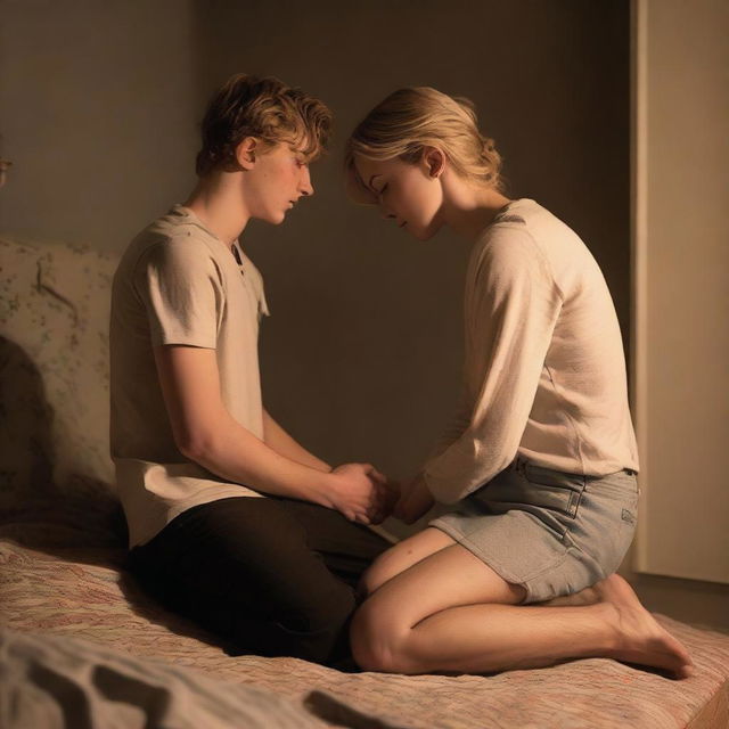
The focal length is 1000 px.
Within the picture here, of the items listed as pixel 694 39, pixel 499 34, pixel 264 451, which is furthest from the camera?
pixel 499 34

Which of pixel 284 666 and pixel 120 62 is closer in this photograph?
pixel 284 666

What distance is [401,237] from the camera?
2721 mm

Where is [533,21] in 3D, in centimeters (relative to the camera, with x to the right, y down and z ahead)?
(42, -85, 246)

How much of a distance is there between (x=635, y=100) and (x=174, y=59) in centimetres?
143

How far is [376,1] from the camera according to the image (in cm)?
273

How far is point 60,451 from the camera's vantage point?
6.56 feet

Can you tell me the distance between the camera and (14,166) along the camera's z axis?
7.84 feet

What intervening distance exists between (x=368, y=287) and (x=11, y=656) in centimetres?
190

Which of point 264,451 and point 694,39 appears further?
point 694,39

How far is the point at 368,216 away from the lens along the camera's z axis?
2781 millimetres

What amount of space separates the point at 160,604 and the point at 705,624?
1155mm

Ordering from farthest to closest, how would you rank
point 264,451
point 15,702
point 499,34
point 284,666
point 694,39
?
point 499,34 → point 694,39 → point 264,451 → point 284,666 → point 15,702

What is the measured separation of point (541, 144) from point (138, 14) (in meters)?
1.18

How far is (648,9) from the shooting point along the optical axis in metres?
2.04

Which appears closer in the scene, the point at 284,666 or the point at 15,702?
the point at 15,702

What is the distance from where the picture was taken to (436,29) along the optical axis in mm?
2625

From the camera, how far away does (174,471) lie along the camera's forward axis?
1.62m

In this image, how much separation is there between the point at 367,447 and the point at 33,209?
1080 mm

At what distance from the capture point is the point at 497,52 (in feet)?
8.29

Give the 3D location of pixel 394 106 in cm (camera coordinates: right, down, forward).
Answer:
(5, -43, 165)

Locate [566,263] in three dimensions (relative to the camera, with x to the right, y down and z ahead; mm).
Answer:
(309, -154, 1531)

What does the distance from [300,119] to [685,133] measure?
0.81m
